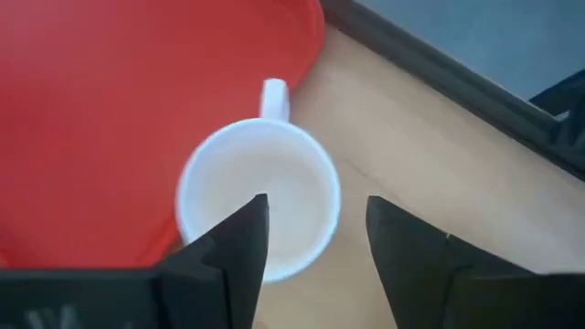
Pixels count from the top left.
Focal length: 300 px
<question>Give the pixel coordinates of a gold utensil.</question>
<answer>No gold utensil in view, so I can't say.</answer>
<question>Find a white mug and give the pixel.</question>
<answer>(297, 192)</answer>
